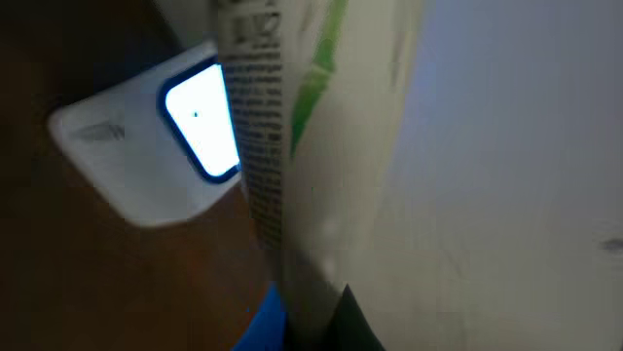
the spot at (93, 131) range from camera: 0.170m.
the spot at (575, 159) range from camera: 0.258m.
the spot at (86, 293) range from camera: 0.193m.
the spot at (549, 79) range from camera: 0.226m.
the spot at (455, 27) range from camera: 0.220m.
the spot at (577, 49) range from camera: 0.211m.
